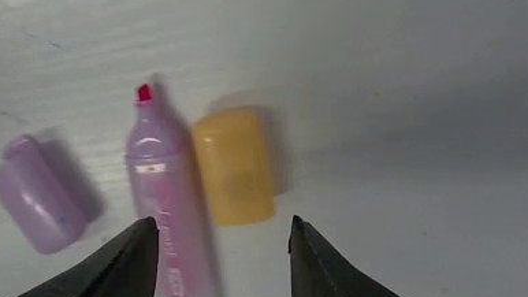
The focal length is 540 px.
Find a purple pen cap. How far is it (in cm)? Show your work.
Pixel: (25, 184)
Endpoints: (10, 213), (59, 180)
Apparent size = √((59 - 10)² + (213 - 180)²) = 59 px
True size ≈ 2.3 cm
Depth = focal length × true size / apparent size = 540 × 2.3 / 59 = 21.1 cm
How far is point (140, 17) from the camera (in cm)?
19.1
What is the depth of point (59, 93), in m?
0.204
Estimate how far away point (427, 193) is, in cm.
20.0
